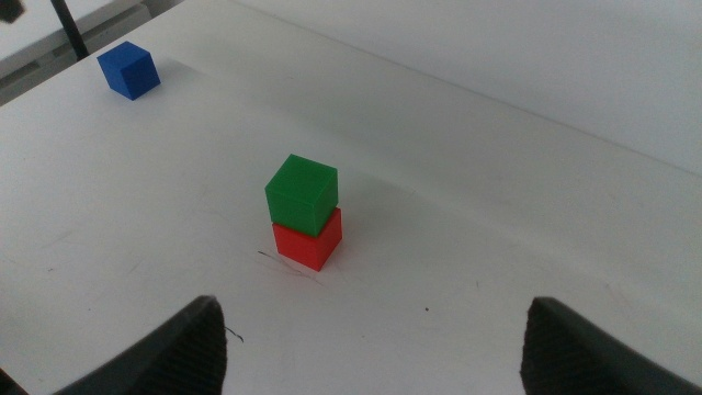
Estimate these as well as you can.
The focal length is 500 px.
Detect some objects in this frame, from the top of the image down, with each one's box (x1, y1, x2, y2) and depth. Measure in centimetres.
1. blue cube: [98, 42, 160, 100], 65.5 cm
2. green cube: [265, 155, 339, 237], 44.4 cm
3. red cube: [273, 207, 342, 271], 49.6 cm

